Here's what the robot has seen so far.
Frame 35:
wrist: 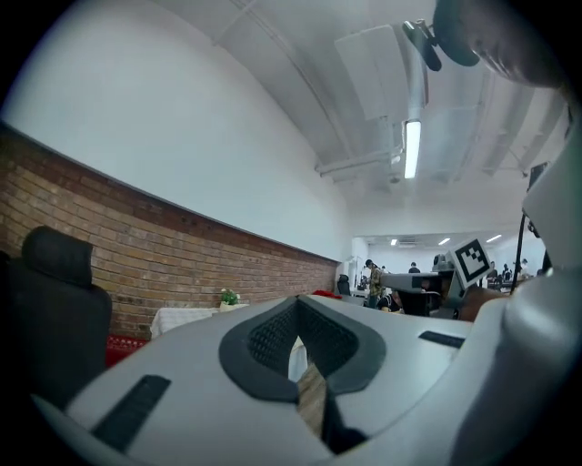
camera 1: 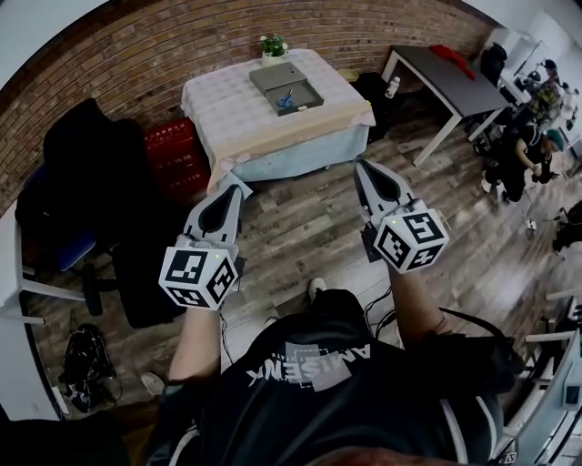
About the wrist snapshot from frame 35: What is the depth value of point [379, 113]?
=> 3.4 feet
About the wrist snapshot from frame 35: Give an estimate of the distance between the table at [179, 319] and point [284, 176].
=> 5.1 feet
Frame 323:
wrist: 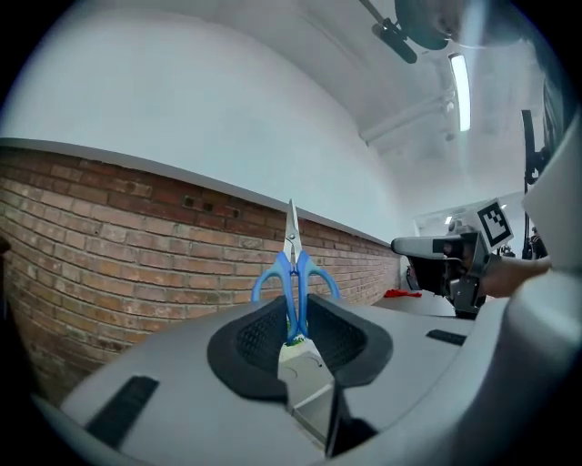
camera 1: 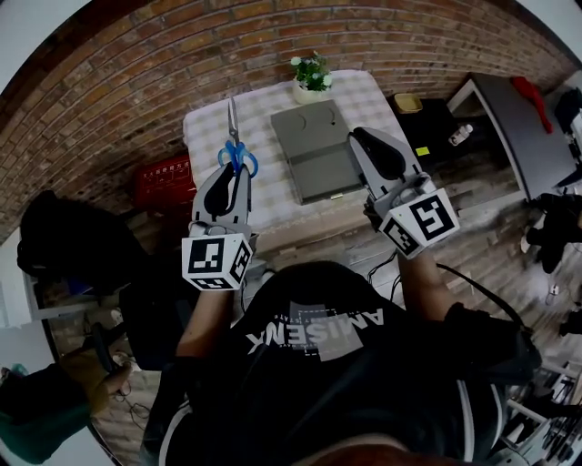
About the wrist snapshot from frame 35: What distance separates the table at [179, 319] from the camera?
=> 2.0 feet
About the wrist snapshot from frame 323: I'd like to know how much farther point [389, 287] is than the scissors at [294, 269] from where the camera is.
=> 5.0 feet
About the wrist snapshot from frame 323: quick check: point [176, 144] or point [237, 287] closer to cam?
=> point [176, 144]
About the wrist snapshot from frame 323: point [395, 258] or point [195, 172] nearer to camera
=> point [195, 172]
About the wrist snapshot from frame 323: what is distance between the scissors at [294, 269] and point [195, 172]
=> 1.5 feet
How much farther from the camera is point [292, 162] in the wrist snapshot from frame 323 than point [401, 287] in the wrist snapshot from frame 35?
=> 1.5 feet
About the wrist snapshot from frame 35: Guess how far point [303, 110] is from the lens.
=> 4.9 feet
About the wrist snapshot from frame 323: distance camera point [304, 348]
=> 1.7 feet
